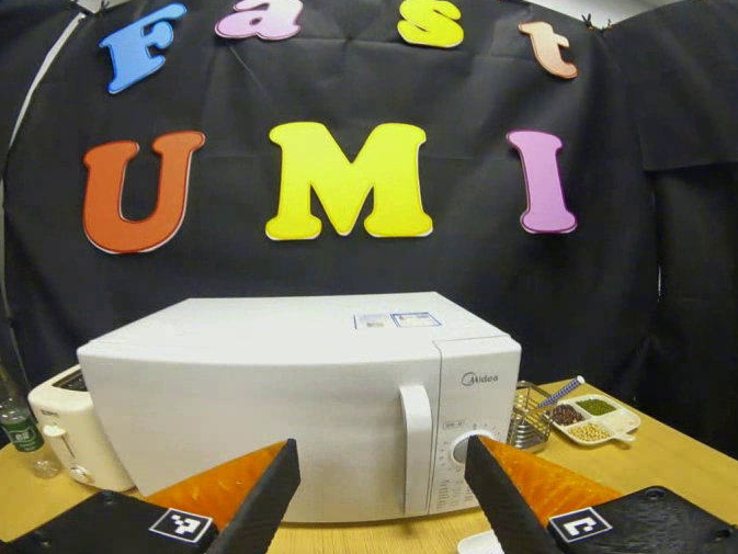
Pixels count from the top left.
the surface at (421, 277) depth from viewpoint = 73.9 centimetres.
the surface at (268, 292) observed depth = 68.5 centimetres.
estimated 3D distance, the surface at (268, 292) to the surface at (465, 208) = 47.2 centimetres.
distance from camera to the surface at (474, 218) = 75.1 centimetres.
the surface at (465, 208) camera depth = 75.1 centimetres.
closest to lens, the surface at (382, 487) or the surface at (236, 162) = The surface at (382, 487).
